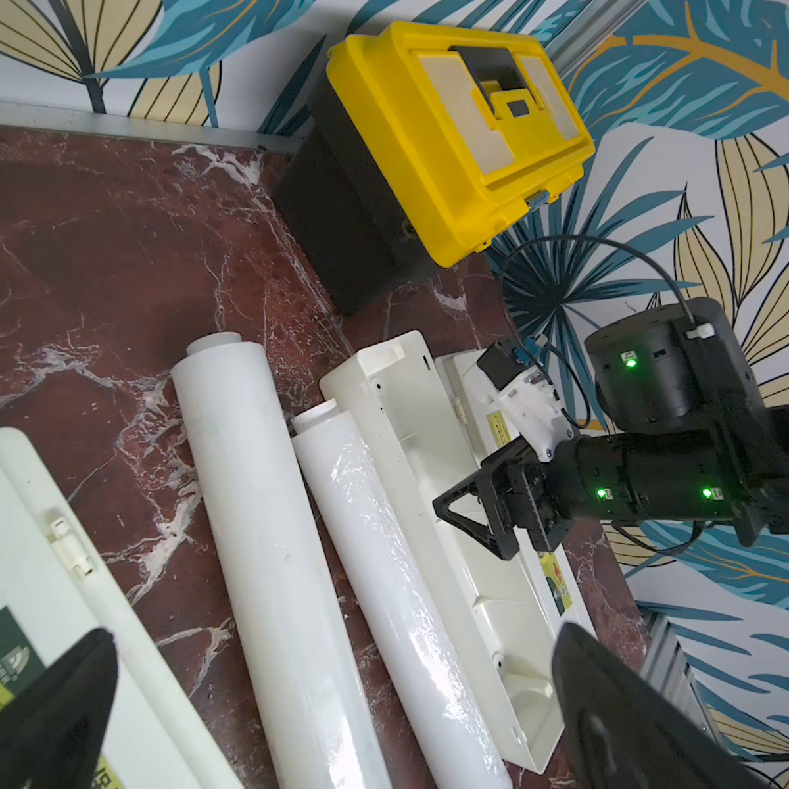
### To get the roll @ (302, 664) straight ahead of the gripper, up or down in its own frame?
down

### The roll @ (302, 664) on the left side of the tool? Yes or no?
yes

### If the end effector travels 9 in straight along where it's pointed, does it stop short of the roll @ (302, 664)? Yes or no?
no

